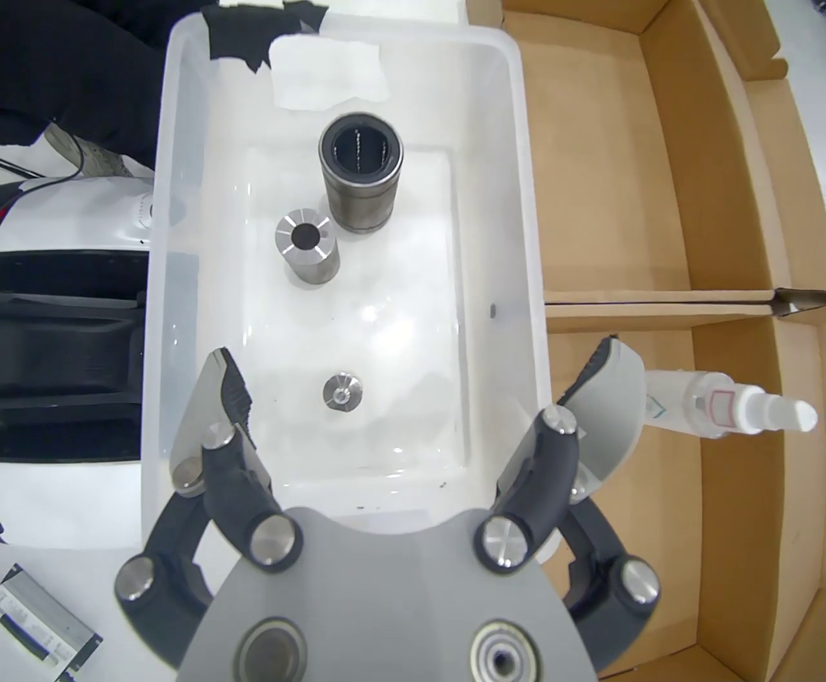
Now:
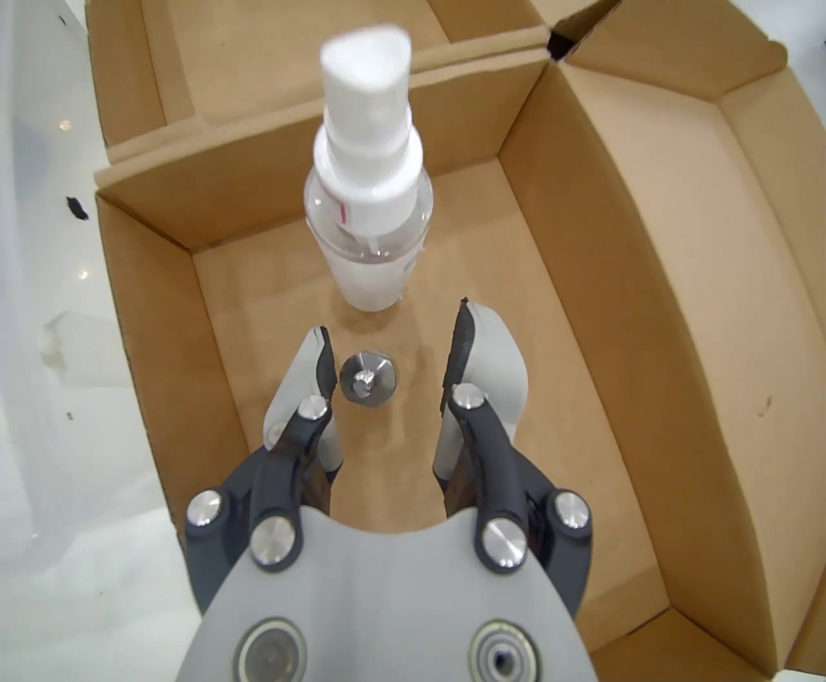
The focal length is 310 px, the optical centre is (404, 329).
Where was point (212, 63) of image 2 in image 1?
hidden
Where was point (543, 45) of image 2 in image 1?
[767, 302]
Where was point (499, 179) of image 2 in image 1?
[687, 343]
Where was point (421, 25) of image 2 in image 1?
[666, 211]
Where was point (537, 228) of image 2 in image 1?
hidden
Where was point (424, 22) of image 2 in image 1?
[668, 210]
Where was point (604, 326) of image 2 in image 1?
[728, 466]
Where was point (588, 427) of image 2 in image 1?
[689, 521]
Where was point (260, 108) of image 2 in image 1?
[630, 299]
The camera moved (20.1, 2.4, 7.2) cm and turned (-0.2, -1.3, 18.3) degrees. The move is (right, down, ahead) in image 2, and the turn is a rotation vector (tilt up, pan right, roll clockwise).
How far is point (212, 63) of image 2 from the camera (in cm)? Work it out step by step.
Match in image 1: hidden, so can't triangulate
Depth by eye ≈ 19.4 cm
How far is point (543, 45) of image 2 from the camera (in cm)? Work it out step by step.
Match in image 1: (767, 302)
Lens distortion: too large to triangulate
Depth by eye ≈ 13.6 cm
